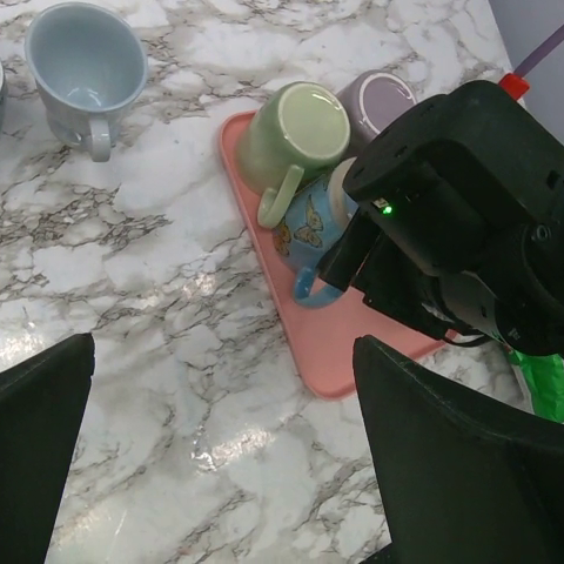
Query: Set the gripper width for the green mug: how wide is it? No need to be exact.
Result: ~0.08 m
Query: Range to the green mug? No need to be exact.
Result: ~0.39 m
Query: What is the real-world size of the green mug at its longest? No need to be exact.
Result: ~0.11 m
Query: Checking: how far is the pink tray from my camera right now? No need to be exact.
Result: ~0.47 m
